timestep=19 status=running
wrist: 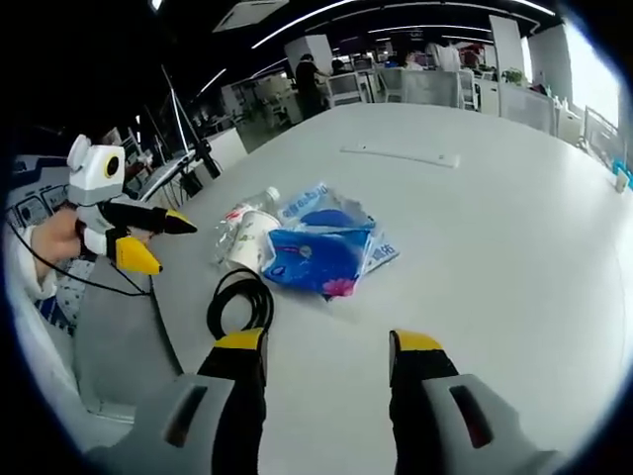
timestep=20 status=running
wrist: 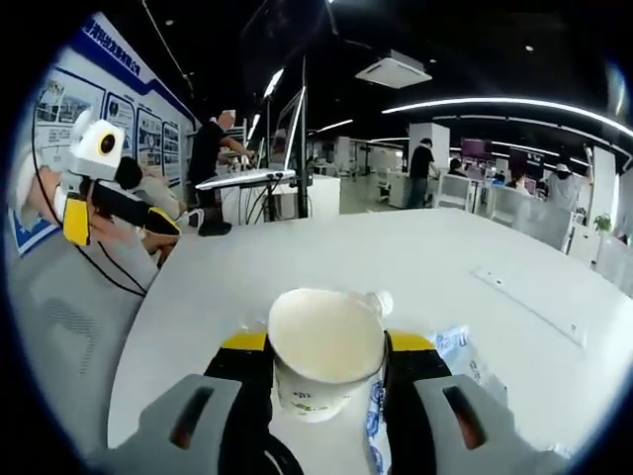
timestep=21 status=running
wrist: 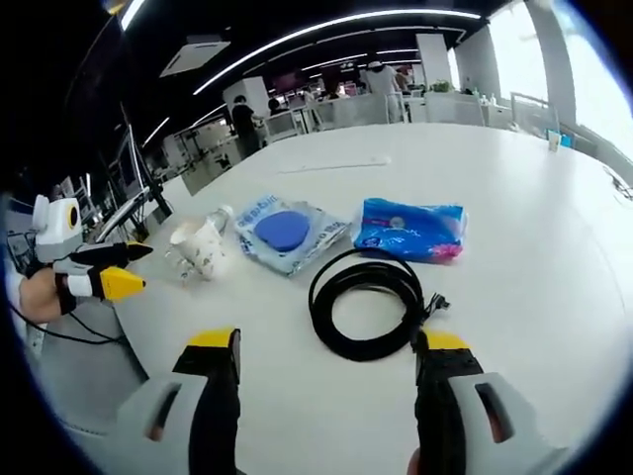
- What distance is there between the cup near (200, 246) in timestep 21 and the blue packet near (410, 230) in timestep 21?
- Approx. 27.8 centimetres
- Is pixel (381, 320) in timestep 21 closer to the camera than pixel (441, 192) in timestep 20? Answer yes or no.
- Yes
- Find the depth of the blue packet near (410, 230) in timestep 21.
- Approx. 24.4 centimetres
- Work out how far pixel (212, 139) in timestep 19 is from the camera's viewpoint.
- Approx. 171.3 centimetres
